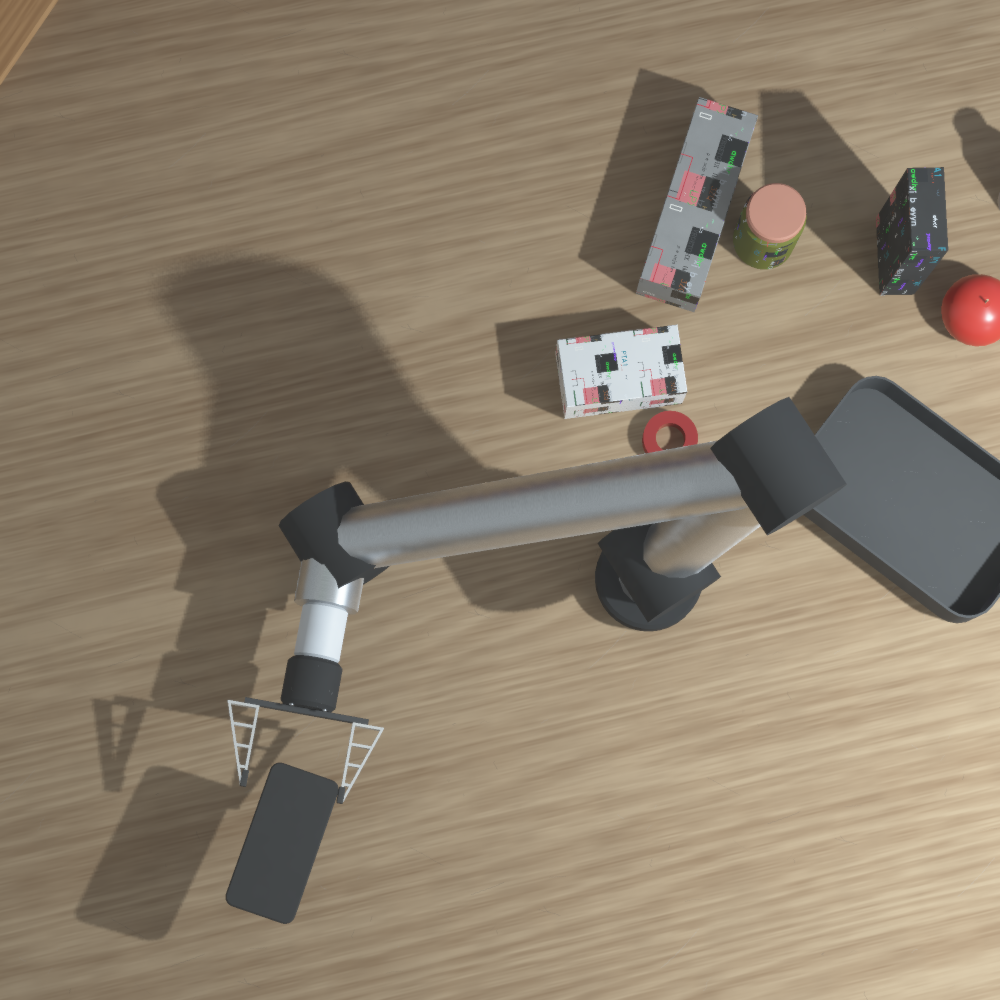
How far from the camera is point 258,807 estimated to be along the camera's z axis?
7.315 feet

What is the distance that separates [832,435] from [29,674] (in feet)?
2.953

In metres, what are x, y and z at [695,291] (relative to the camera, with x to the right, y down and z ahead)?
(0.208, -0.222, 2.354)

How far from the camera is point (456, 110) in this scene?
2.457 m

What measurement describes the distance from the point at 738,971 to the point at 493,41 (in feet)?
3.442

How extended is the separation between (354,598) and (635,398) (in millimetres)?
366

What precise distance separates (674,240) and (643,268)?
1.79 inches

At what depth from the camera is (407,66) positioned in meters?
2.464

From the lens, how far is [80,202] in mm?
2437

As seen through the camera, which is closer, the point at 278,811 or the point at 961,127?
the point at 278,811

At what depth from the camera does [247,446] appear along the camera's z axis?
239.6 centimetres

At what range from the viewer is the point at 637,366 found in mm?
2345

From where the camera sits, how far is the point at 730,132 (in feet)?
7.812

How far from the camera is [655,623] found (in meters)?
2.335

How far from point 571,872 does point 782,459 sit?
0.587 m

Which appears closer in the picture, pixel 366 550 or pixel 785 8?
pixel 366 550

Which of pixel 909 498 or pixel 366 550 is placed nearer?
pixel 366 550

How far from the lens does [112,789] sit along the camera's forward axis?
2.338m

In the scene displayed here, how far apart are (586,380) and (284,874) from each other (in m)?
0.602

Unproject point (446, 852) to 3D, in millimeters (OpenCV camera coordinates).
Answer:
(-56, 371, 2331)

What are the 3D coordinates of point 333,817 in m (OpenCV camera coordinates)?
(-0.176, 0.335, 2.336)
